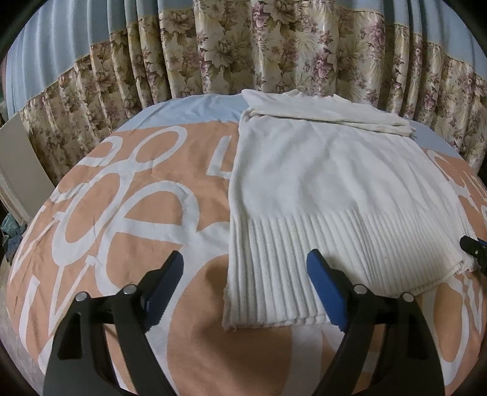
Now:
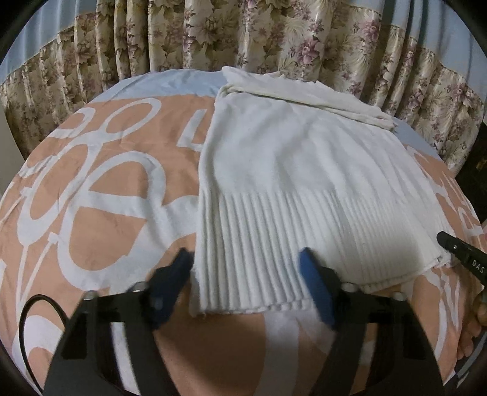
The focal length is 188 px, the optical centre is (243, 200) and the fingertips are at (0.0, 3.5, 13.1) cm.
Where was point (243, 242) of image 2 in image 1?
[271, 263]
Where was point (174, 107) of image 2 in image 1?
[200, 135]
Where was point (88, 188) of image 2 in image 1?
[123, 215]
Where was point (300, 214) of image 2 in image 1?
[324, 233]
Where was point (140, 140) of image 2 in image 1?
[170, 170]
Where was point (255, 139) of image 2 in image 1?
[279, 164]
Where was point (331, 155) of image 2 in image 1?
[352, 173]
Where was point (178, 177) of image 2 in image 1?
[210, 205]
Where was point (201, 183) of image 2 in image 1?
[231, 210]
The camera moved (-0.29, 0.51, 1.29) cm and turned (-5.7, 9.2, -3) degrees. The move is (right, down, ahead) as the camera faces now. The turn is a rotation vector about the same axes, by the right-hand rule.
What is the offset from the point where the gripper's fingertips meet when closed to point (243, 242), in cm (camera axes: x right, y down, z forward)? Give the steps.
In image 1: (271, 263)
Lens distortion: small
With the camera's turn undone = (271, 263) rotated by (5.7, -9.2, 3) degrees = (238, 243)
Disparity in x = 238 - 243 = -5 px, too small to triangulate
Depth ≈ 12.6 cm
Right of the camera = (x - centre x) · depth / focal length = (243 - 243) · 12.6 / 188 = 0.0 cm
Down from the camera = (y - centre y) · depth / focal length = (242 - 200) · 12.6 / 188 = 2.8 cm
From the fingertips = (right, down, depth) - fingertips = (0.0, 2.8, 12.6) - (0.0, 3.5, 13.1) = (0.0, -0.7, -0.5) cm
Between the fingers? yes
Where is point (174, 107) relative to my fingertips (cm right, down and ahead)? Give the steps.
In image 1: (200, 135)
Lens distortion: too large to triangulate
Depth ≈ 26.4 cm
Right of the camera ≈ -11.3 cm
Down from the camera ≈ -15.0 cm
From the fingertips = (right, down, depth) - fingertips = (-11.3, -15.0, 26.4) - (0.0, 3.5, 13.1) = (-11.3, -18.5, 13.3) cm
Between the fingers? no
